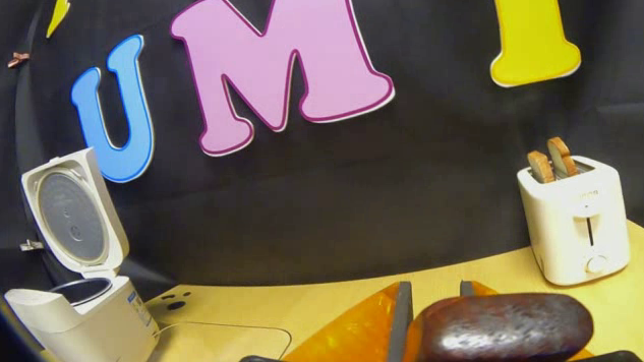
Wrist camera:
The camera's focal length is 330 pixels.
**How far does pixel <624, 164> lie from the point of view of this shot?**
Looks like 0.375 meters.

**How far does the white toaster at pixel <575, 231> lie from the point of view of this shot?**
Looks like 0.300 meters.

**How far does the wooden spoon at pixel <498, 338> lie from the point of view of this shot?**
Looks like 0.051 meters.

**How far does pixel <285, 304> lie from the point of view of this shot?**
Looks like 0.618 meters.

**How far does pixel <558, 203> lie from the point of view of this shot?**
Looks like 0.310 meters.

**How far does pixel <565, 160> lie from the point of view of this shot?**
Looks like 0.361 meters.

